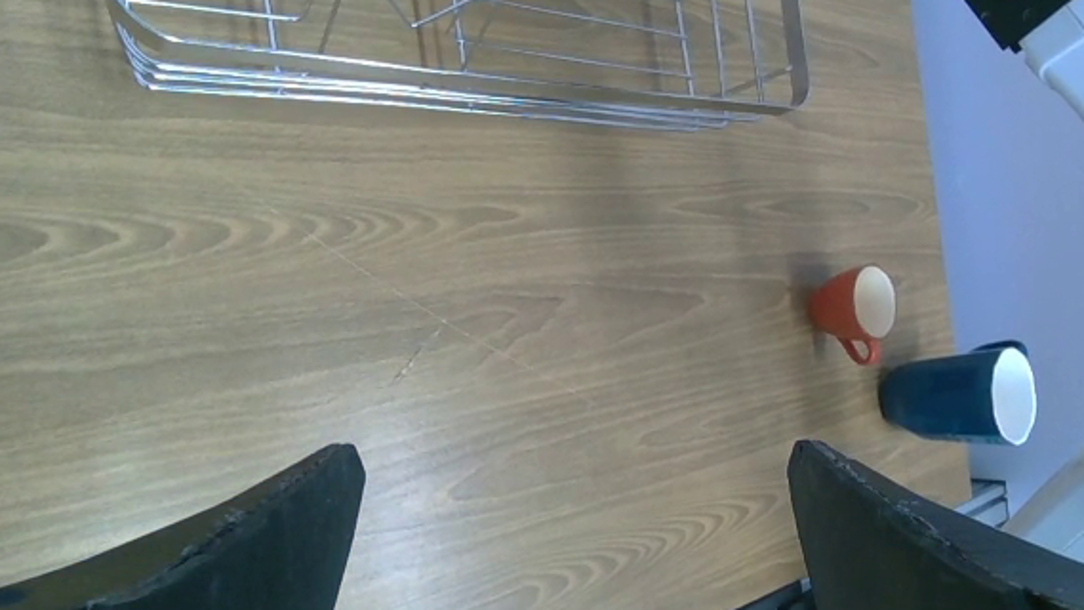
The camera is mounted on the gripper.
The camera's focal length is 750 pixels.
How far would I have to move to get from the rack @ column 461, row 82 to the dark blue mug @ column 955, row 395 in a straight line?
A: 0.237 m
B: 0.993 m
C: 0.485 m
C
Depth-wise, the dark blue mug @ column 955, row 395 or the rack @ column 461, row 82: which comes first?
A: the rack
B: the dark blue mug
A
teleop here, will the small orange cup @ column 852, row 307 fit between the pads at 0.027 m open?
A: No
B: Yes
A
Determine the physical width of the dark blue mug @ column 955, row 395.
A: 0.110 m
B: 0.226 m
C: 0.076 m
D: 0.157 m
C
